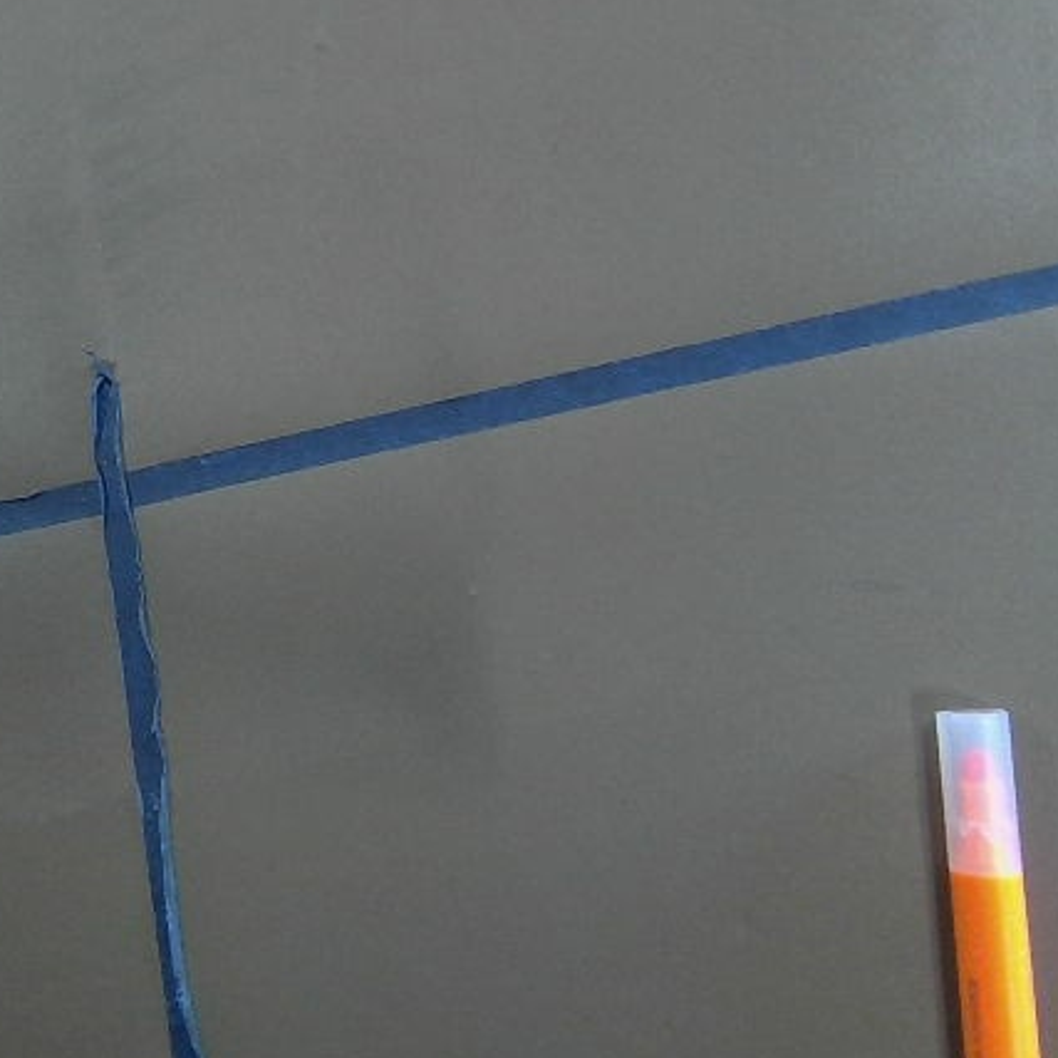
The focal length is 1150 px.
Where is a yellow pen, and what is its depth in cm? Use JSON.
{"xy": [977, 737], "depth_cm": 27.2}
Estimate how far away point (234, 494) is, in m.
0.311
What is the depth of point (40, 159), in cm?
33.4
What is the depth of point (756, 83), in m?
0.300
